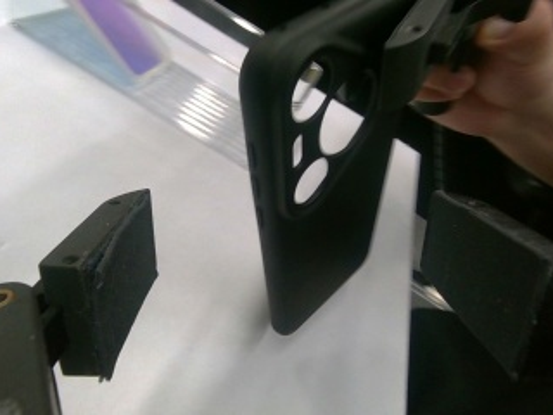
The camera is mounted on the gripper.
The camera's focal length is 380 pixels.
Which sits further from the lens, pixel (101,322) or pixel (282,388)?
pixel (282,388)
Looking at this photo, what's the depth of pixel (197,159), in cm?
29.9
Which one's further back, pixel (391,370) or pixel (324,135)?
pixel (324,135)
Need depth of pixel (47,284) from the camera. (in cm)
6.3
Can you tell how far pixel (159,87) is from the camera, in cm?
33.9
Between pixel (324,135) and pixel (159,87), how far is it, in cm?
18.2
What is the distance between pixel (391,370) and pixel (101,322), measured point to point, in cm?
23.0
